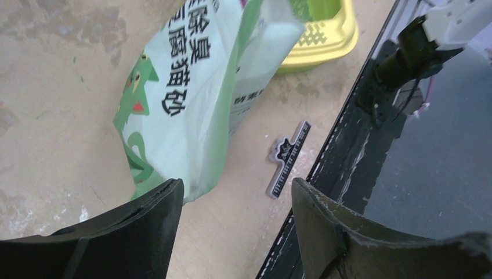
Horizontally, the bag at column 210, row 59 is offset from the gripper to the left.
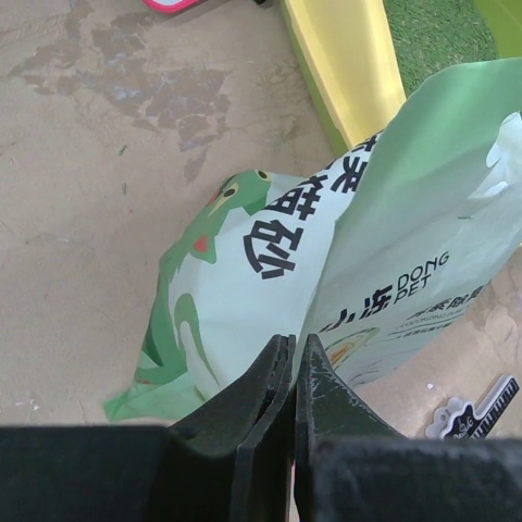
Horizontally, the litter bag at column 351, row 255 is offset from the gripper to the right.
